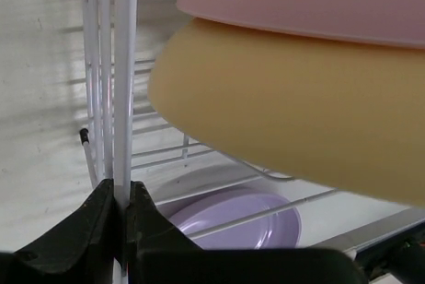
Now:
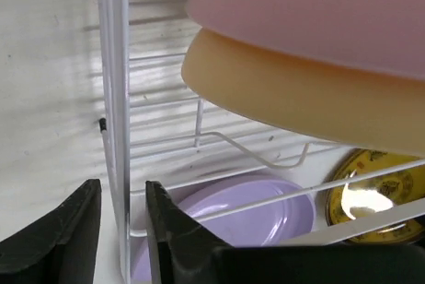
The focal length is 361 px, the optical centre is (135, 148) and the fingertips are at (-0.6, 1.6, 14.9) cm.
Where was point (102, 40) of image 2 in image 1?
[86, 43]
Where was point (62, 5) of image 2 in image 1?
[41, 5]
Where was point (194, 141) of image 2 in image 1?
[182, 152]
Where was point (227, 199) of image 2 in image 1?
[214, 215]
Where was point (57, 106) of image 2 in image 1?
[38, 115]
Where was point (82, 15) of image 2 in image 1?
[62, 15]
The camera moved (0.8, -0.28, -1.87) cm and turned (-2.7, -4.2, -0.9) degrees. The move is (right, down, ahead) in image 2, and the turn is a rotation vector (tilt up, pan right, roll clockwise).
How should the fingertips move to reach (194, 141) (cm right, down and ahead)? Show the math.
Match in image 1: (182, 152)
Lens distortion: small
Corrected for the turn = (182, 152) rotated by (2.7, 4.2, 0.9) degrees = (209, 136)
Parallax in x = 209 - 194 = 15 px
Pixels from centre = 209 - 135 = 74 px
Depth = (focal length * move right - pixels from centre * move ahead) / parallax = (361 * 0.8 - 74 * (-1.87)) / 15 = (288.8 - (-138.38)) / 15 = 427.18 / 15 = 28.5 cm
Right of the camera = (x - centre x) * depth / focal length = (194 - 135) * 28.5 / 361 = 4.7 cm
Down from the camera = (y - centre y) * depth / focal length = (141 - 148) * 28.5 / 361 = -0.6 cm
From the fingertips = (right, down, depth) - fingertips = (4.7, -0.6, 28.5) - (-0.6, 1.6, 14.9) = (5.3, -2.2, 13.6) cm
Between the fingers? no
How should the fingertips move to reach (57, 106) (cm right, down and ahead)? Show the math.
Match in image 1: (38, 115)
Lens distortion: small
Corrected for the turn = (38, 115) rotated by (2.7, 4.2, 0.9) degrees = (66, 97)
Parallax in x = 66 - 57 = 9 px, too small to triangulate
Depth: about 23.2 cm
Right of the camera = (x - centre x) * depth / focal length = (57 - 135) * 23.2 / 361 = -5.0 cm
Down from the camera = (y - centre y) * depth / focal length = (106 - 148) * 23.2 / 361 = -2.7 cm
From the fingertips = (right, down, depth) - fingertips = (-5.0, -2.7, 23.2) - (-0.6, 1.6, 14.9) = (-4.4, -4.3, 8.3) cm
Between the fingers? no
